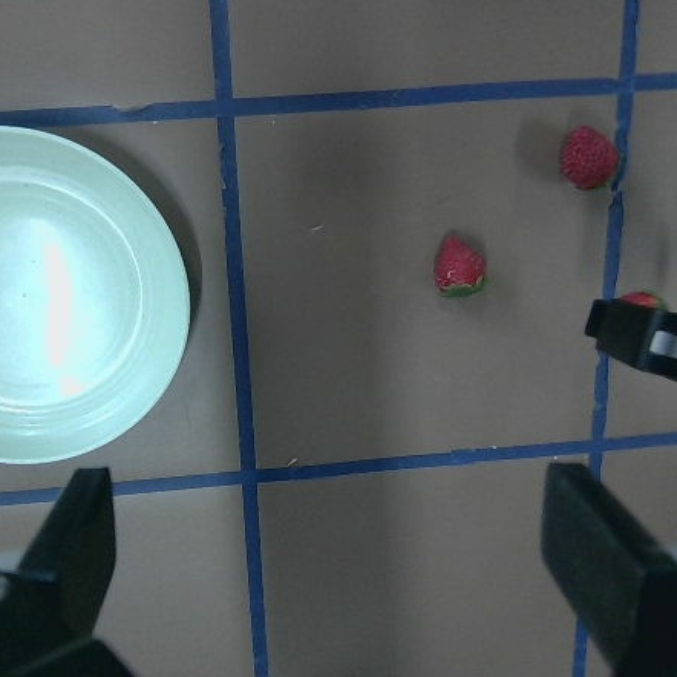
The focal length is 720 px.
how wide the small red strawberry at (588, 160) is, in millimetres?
About 34 millimetres.
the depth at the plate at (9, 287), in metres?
It's roughly 0.427 metres from the lens.
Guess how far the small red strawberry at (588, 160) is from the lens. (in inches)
It's 16.2 inches away.
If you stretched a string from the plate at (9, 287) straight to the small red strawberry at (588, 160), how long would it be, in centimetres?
Estimated: 34.6 centimetres.
